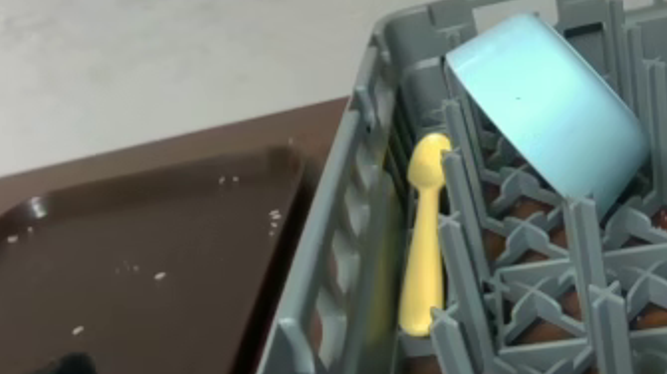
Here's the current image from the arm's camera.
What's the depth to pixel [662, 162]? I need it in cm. 33.7
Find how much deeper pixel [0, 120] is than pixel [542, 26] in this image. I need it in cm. 39.0
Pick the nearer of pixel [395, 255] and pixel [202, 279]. pixel [395, 255]
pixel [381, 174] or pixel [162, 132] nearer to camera pixel [381, 174]
